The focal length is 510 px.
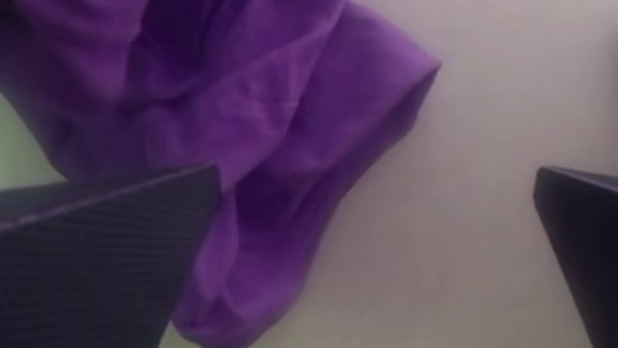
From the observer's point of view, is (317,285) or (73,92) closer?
(73,92)

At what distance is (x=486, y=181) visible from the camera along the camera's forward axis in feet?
0.91

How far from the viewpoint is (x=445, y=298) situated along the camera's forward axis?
0.28 m

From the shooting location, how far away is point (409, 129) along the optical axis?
0.28 meters

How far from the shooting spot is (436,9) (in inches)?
11.34

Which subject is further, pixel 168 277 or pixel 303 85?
pixel 303 85

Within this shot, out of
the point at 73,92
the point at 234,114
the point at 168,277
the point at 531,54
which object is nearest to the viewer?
the point at 168,277

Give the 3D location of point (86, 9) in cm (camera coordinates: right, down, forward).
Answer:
(-6.6, -4.4, 13.3)

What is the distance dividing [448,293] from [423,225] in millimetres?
42

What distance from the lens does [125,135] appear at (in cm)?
25.2

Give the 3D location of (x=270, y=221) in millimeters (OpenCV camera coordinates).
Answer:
(-20, 24, 257)

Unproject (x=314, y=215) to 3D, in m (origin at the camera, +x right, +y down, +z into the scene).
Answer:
(0.003, 0.022, 0.275)

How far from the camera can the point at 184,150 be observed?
0.770 ft

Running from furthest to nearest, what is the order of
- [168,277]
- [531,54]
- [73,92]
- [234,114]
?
[531,54] > [234,114] > [73,92] > [168,277]

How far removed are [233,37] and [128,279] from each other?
0.18 m

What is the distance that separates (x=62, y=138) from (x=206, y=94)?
0.09 metres

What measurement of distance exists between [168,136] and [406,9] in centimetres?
15.9

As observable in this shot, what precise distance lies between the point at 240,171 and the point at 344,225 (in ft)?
0.27

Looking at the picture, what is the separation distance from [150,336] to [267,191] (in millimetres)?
163

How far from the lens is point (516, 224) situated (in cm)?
27.5

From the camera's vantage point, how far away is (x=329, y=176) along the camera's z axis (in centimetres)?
27.3

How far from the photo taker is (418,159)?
0.28m

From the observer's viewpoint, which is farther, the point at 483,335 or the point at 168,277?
the point at 483,335
